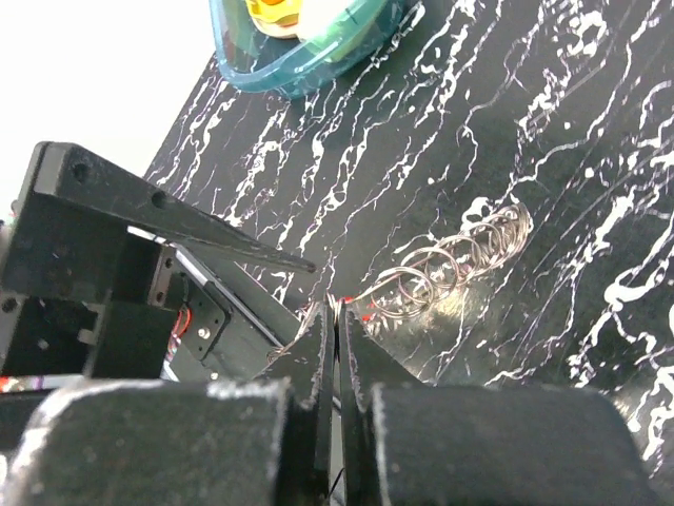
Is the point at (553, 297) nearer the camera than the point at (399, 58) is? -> Yes.
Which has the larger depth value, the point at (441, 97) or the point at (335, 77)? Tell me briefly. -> That would be the point at (335, 77).
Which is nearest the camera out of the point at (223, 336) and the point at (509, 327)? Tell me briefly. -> The point at (509, 327) is closer to the camera.
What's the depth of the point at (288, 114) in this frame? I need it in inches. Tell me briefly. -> Maybe 21.3 in.
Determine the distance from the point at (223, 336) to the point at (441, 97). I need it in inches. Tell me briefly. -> Best guess: 14.4 in.
